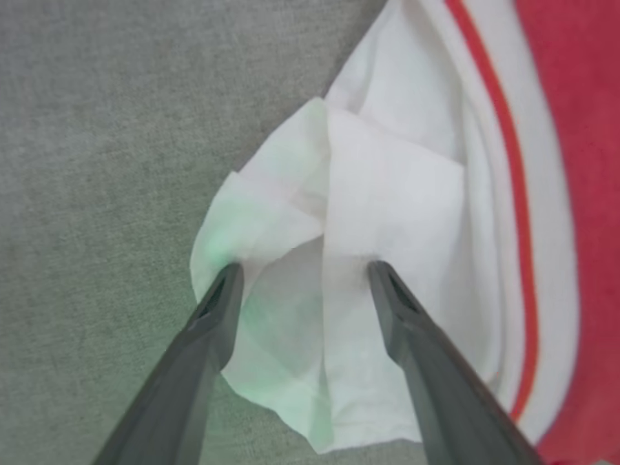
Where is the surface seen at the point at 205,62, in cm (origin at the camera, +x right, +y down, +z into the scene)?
(-3.7, -6.0, 10.9)

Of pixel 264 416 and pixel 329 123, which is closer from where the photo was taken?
pixel 329 123

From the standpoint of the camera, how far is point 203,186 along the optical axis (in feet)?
0.372

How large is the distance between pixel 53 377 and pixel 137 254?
58mm

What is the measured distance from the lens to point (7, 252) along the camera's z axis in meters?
0.110

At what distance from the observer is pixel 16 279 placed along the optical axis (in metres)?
0.111

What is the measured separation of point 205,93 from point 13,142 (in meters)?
0.069

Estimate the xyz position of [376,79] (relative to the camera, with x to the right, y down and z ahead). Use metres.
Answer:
(0.023, -0.053, 0.108)

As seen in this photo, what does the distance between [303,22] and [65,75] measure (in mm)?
85

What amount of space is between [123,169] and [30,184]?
33 millimetres

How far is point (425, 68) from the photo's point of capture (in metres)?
0.109

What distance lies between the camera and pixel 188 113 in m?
0.110

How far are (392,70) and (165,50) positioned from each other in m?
0.079

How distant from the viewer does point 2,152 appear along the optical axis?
0.105 meters

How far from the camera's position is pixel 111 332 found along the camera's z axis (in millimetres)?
117

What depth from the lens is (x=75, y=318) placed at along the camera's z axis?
115 mm

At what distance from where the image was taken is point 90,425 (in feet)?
0.397

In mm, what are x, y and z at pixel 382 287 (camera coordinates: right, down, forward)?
(20, 16, 91)

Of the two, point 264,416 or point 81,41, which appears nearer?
point 81,41

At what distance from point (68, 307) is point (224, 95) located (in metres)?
0.096
